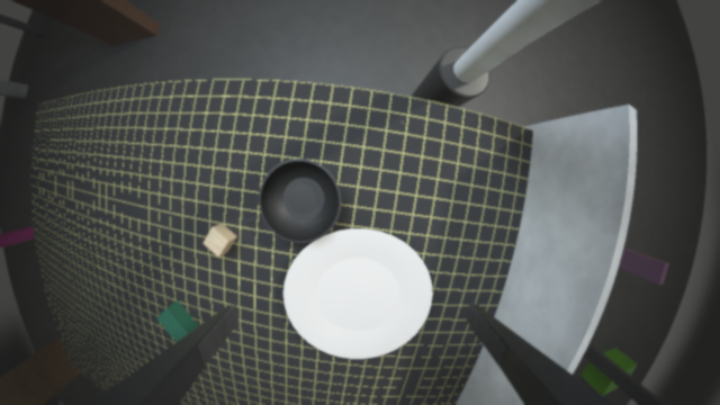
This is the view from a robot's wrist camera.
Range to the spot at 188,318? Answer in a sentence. In camera coordinates, the spot at 188,318 has a depth of 41.0 centimeters.
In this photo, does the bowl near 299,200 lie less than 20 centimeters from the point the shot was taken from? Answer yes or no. No.
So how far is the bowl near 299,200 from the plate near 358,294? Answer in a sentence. The bowl near 299,200 and the plate near 358,294 are 17.9 centimeters apart.
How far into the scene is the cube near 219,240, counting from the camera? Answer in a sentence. The camera is separated from the cube near 219,240 by 36.8 centimeters.
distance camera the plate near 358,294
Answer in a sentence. The distance from the camera to the plate near 358,294 is 41.5 centimeters.
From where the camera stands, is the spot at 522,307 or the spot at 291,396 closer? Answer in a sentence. Of the spot at 522,307 and the spot at 291,396, the shallower in depth is the spot at 522,307.
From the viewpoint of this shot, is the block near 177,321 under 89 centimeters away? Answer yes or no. Yes.
